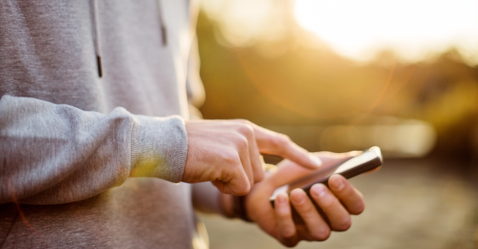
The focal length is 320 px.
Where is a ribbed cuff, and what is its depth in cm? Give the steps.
Location: (158, 148)
Opposite edges: (156, 117), (161, 178)
Size in the image = √((161 - 156)² + (178 - 117)²) = 61 px
Real size ≈ 7.5 cm
Depth = focal length × real size / size in the image = 320 × 7.5 / 61 = 39.3 cm
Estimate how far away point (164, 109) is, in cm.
55.8
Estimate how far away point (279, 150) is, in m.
0.499
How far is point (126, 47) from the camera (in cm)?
49.7
